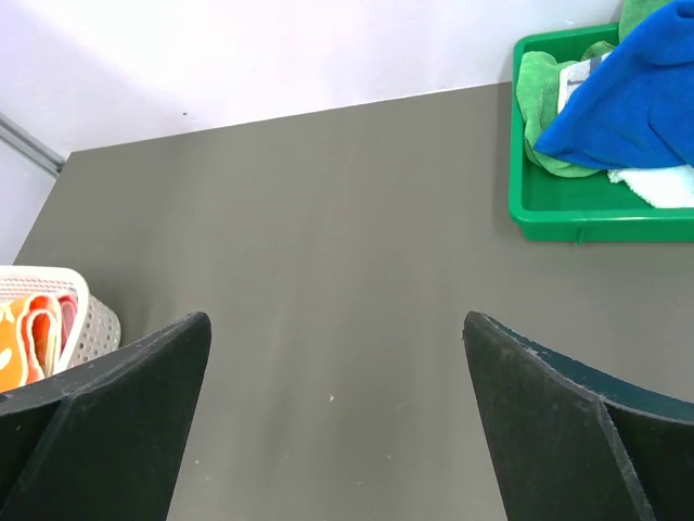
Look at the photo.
The fingertips would draw level with the green tray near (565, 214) after a forward move of 0.185m.
From the end effector fingertips to the blue cloth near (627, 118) it is 0.370m.
Taken left-right from the claw, the green tray is located 0.192m right.
